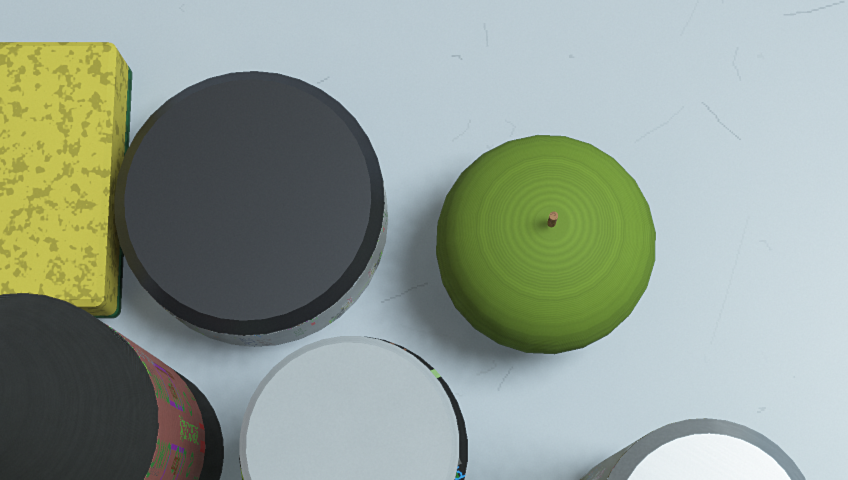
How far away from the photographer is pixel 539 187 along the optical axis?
0.46 meters

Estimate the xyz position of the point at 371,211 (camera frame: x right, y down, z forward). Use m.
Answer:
(-0.016, -0.009, 0.484)

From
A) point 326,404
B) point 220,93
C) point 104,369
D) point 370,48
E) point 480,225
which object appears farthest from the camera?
point 370,48

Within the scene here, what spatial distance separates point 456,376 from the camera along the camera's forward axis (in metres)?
0.51

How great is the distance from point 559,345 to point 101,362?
6.28 inches

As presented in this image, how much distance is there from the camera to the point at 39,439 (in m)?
0.33

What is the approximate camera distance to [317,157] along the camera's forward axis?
19.17 inches

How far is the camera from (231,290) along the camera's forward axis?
0.48m

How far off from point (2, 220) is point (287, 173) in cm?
9.2

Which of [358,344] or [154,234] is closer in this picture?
[358,344]

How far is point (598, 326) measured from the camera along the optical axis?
466 millimetres

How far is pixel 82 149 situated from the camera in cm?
49.5

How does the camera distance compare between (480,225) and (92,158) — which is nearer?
(480,225)

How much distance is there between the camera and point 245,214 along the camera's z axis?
0.48 m

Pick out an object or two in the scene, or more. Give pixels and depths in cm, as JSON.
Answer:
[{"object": "can", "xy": [252, 208], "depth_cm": 48.4}]

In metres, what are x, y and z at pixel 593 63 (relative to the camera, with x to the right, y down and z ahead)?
(0.057, -0.060, 0.528)

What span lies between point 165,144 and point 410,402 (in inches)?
5.54

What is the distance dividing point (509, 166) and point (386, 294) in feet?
0.24
